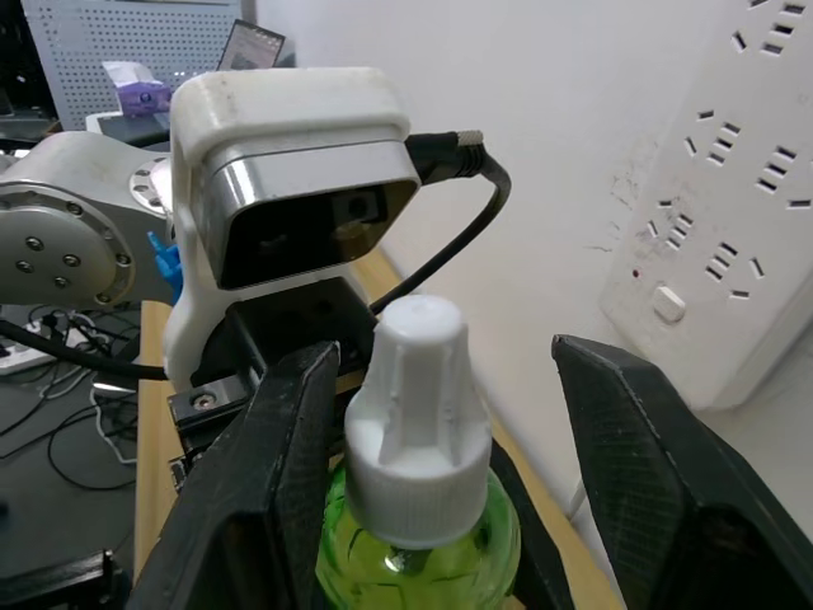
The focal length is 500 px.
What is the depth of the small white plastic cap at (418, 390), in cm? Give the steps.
True size ≈ 4.6 cm
Opposite edges: (418, 296), (418, 548)
Size in pixels = 548 - 296 = 252 px
Distance = focal length · true size / size in pixels = 500 · 4.6 / 252 = 9.1 cm
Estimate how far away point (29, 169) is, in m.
0.177
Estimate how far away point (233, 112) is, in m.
0.089
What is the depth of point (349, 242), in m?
0.121
